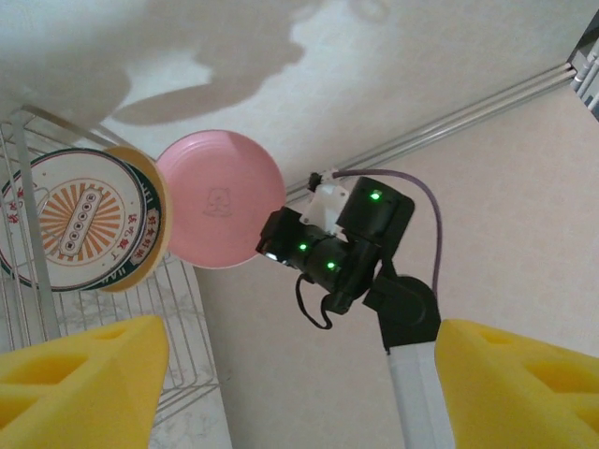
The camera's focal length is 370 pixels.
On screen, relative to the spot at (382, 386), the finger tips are higher.
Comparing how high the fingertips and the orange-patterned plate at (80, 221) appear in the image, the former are lower.
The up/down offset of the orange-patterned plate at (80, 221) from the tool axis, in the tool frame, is 14.6 cm down.
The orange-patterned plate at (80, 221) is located 44.5 cm from the end effector's fingertips.
